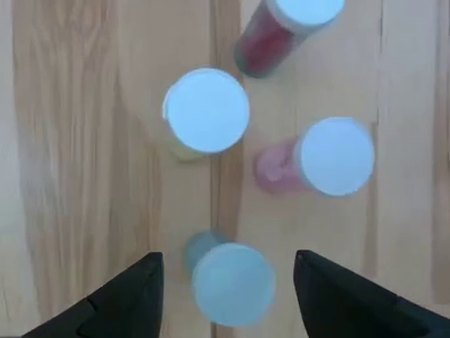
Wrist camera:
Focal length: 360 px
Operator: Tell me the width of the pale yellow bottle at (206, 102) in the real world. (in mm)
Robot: 26 mm
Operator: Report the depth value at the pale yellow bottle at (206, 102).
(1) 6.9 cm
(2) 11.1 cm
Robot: 2
